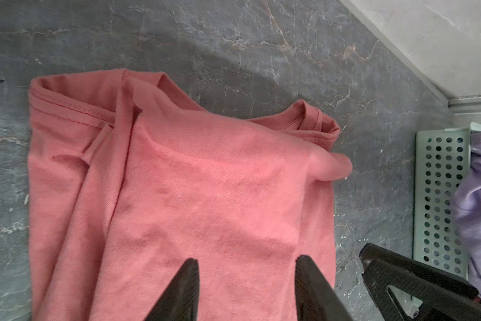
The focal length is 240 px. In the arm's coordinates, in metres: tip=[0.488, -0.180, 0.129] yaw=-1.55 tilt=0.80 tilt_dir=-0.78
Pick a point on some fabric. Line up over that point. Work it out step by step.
Fabric: at (160, 183)
Going straight down, the gripper lands at: (174, 227)
Offset right in the image ≈ -0.009 m
Offset up in the image ≈ 0.027 m
Image right, in the arm's axes = (cos(yaw), sin(yaw)) = (cos(-1.55), sin(-1.55)) = (0.021, -1.000)
Image up, in the arm's axes = (-sin(yaw), cos(yaw)) = (1.000, 0.021)
Move = offset right · image right + offset up · image up = -0.009 · (0.021, -1.000) + 0.027 · (1.000, 0.021) = (0.027, 0.010) m
Goal = tip + move = (0.488, -0.180) + (0.027, 0.010) = (0.515, -0.170) m
Distance to move = √(0.027² + 0.010²) = 0.029 m
Lined up before the move (within 0.02 m)? 0.029 ≥ 0.02, so no
